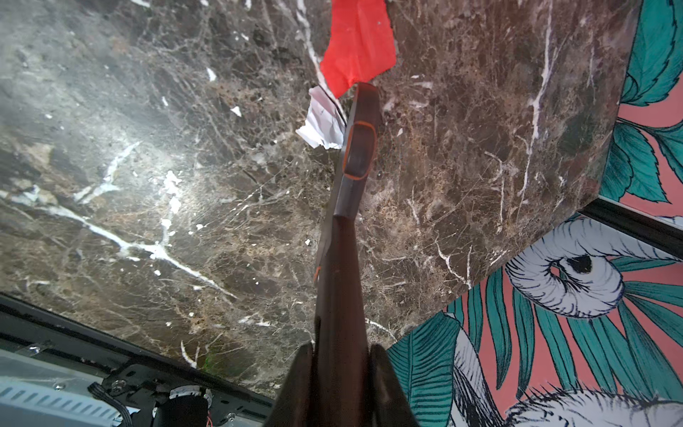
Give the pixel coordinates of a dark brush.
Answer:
(360,148)

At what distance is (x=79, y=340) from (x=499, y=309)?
65.6cm

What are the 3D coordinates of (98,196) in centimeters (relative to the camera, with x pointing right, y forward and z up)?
(-20.1, 19.9, 2.0)

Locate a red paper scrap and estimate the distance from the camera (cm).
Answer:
(356, 45), 20.7 cm

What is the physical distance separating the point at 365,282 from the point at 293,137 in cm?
22.5

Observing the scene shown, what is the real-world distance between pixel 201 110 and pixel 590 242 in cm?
70.6

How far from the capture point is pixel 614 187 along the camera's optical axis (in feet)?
1.545

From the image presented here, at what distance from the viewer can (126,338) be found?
0.273 metres

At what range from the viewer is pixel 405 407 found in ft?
0.199

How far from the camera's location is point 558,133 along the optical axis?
0.343m

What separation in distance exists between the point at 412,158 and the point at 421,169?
2.0 centimetres

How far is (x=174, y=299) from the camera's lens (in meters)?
0.269

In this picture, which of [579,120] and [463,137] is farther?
[579,120]

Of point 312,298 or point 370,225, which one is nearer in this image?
point 370,225

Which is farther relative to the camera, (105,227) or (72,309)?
(72,309)

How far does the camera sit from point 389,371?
0.074 m

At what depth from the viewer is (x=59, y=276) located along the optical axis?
8.61 inches

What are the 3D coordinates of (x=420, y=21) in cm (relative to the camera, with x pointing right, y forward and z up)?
(7.4, 21.5, 16.9)

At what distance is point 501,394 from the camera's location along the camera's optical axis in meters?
0.413
